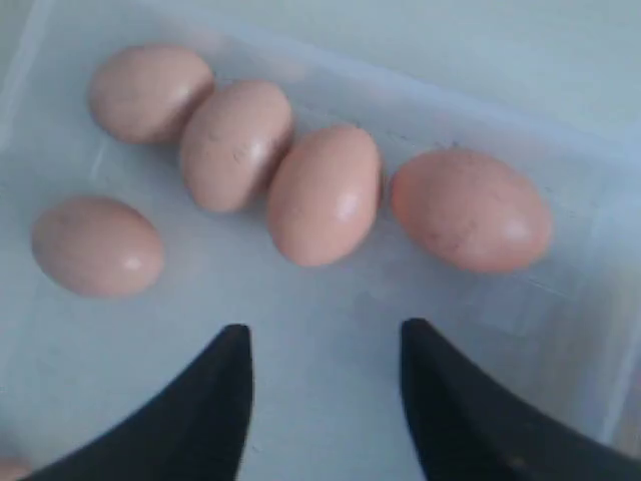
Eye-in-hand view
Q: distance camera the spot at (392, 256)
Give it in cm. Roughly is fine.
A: Approximately 22 centimetres.
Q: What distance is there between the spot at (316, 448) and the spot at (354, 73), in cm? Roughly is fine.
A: Approximately 17 centimetres.
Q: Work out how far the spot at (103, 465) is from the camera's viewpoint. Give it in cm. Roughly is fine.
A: Approximately 6 centimetres.
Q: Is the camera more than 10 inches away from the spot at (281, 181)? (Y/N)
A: N.
